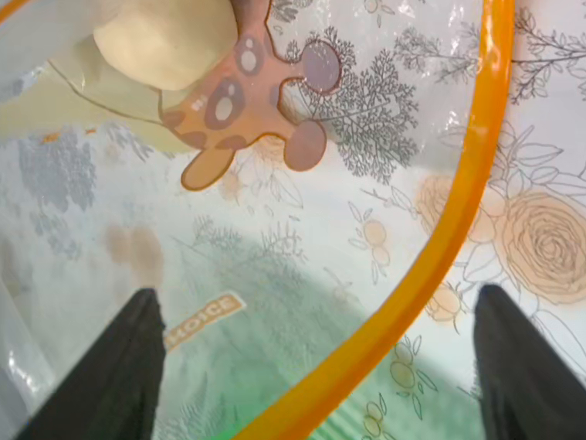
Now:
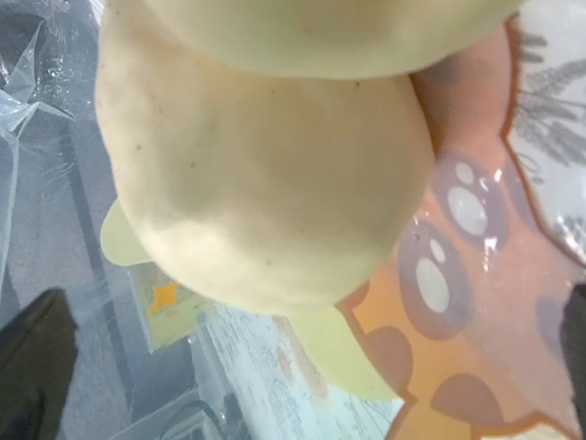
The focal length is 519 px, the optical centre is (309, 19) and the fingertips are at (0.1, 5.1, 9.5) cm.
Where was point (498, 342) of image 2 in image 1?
[253, 110]
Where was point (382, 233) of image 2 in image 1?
[218, 50]
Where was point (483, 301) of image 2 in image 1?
[248, 98]
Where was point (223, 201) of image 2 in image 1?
[162, 19]
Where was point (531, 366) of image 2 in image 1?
[265, 114]
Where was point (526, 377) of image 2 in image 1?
[262, 119]
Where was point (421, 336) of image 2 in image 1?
[212, 130]
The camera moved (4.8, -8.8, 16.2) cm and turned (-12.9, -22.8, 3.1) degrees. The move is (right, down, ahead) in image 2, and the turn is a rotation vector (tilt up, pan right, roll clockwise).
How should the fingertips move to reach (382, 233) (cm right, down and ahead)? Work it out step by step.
Match in image 1: (218, 50)
Lens distortion: small
With the camera's turn undone = (218, 50) rotated by (12.9, 22.8, -3.1) degrees = (427, -70)
Parallax in y = -70 - 233 = -303 px
Pixels from centre = -70 - 19 = -89 px
Depth = (focal length · move down - pixels from centre · move ahead) / parallax = (519 · (-8.8) - (-89) · 16.2) / (-303) = (-4567.2 - (-1441.8)) / (-303) = -3125.4 / (-303) = 10.3 cm
Right of the camera ≈ 1.4 cm
Down from the camera ≈ 4.0 cm
Offset = (right, down, depth) - fingertips = (1.4, 4.0, 10.3) - (0.1, 5.1, 9.5) = (1.3, -1.1, 0.8) cm
Is that point where the fingertips would close? maybe
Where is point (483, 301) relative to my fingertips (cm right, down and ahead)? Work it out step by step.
Match in image 1: (248, 98)
Lens distortion: small
With the camera's turn undone = (248, 98) rotated by (12.9, 22.8, -3.1) degrees = (460, -23)
Parallax in y = -23 - 301 = -324 px
Pixels from centre = -23 - 19 = -42 px
Depth = (focal length · move down - pixels from centre · move ahead) / parallax = (519 · (-8.8) - (-42) · 16.2) / (-324) = (-4567.2 - (-680.4)) / (-324) = -3886.8 / (-324) = 12.0 cm
Right of the camera ≈ 4.0 cm
Down from the camera ≈ 6.1 cm
Offset = (right, down, depth) - fingertips = (4.0, 6.1, 12.0) - (0.1, 5.1, 9.5) = (3.9, 1.0, 2.5) cm
Is that point where the fingertips would close? no
